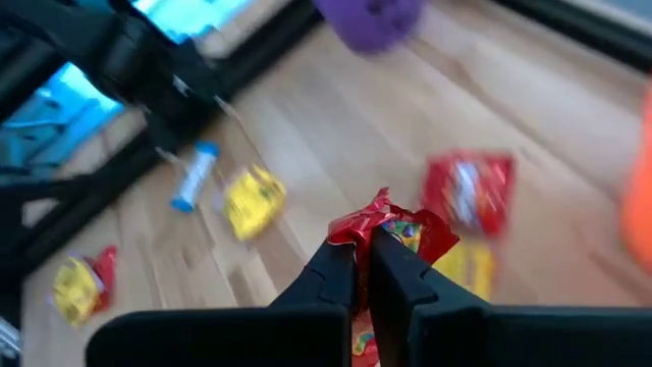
Viewed from the camera, which direction does the yellow packet at pixel 255,197 move if it trades places with the red packet at pixel 470,177: right or left?

right

Suppose this photo were printed on window glass so it reads correctly from indoors. Seen from indoors, is the red packet at pixel 470,177 to the left or right of the yellow packet at pixel 255,197?

right

